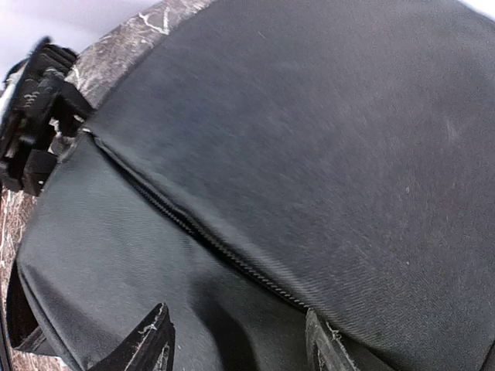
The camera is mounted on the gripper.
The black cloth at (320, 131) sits 9.5cm from the gripper's fingertips.
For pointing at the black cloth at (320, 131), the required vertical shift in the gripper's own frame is up.
